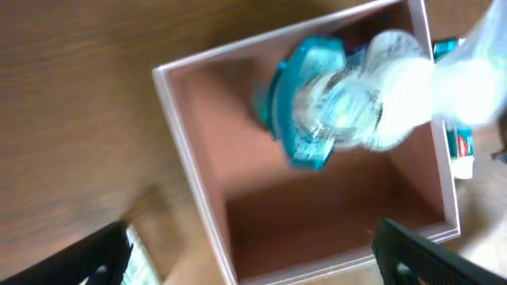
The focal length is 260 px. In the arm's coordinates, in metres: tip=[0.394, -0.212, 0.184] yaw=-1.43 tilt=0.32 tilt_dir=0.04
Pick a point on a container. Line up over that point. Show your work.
Container: pixel (291, 218)
Where the gripper would land: (249, 150)
Gap right in the picture: about 0.048 m
Gap up in the picture: about -0.080 m
Picture right, in the arm's axes = (cos(yaw), sin(yaw)) = (cos(-1.43), sin(-1.43)) = (0.140, -0.990)
Picture up, in the arm's axes = (-sin(yaw), cos(yaw)) = (0.990, 0.140)
Move = gap right * picture right + gap up * picture up = 0.048 * (0.140, -0.990) + (-0.080) * (0.990, 0.140) = (-0.072, -0.059) m
Goal = tip + move = (0.394, -0.212) + (-0.072, -0.059) = (0.322, -0.271) m
Length of the move = sqrt((-0.072)^2 + (-0.059)^2) = 0.093 m
Lined up before moving (within 0.02 m)? 0.093 >= 0.02, so no
